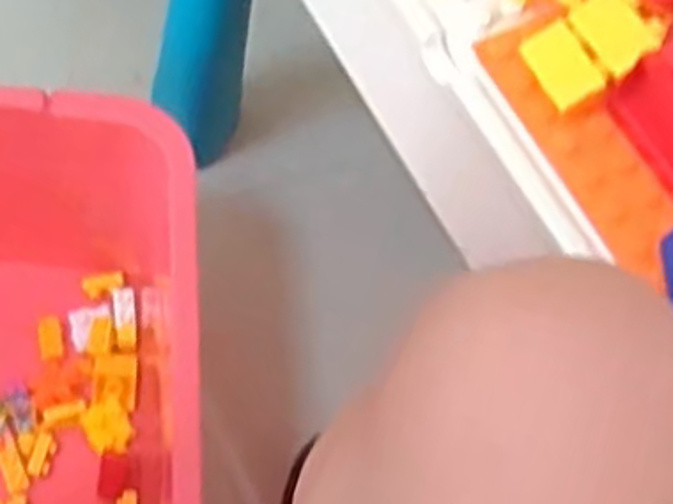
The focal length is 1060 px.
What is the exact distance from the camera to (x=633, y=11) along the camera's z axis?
436 millimetres

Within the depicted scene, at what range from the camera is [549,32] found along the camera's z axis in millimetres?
440

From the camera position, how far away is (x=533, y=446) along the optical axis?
12.70 inches

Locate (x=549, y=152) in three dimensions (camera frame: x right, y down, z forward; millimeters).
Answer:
(79, -38, 440)

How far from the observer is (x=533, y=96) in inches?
17.63

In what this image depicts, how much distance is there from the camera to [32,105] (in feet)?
2.133

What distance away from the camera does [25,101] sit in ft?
2.121

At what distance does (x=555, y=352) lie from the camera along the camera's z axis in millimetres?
334

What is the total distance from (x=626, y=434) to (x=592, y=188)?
134mm

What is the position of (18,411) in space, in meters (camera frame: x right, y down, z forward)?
(-0.237, 0.119, 0.760)

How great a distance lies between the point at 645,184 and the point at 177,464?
0.281m

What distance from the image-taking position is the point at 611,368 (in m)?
0.336

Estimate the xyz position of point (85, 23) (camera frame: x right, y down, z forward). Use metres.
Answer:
(-0.235, -0.213, 0.969)

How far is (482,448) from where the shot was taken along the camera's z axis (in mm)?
322
